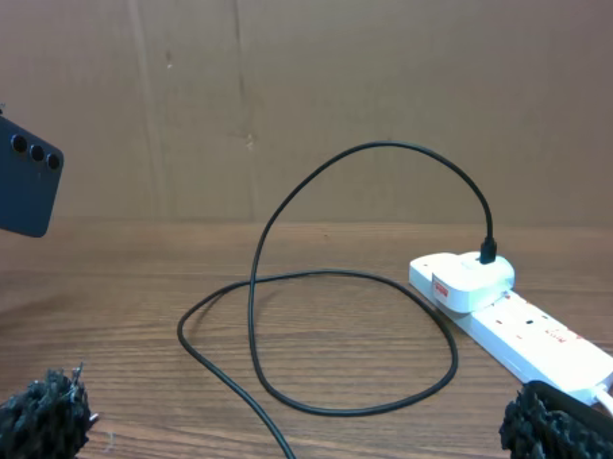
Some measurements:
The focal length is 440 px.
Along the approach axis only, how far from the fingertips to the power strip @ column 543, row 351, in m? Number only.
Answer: 0.197
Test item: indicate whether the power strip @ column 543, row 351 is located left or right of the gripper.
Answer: right
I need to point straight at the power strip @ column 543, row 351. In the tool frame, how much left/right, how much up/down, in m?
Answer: right by 0.179 and down by 0.143
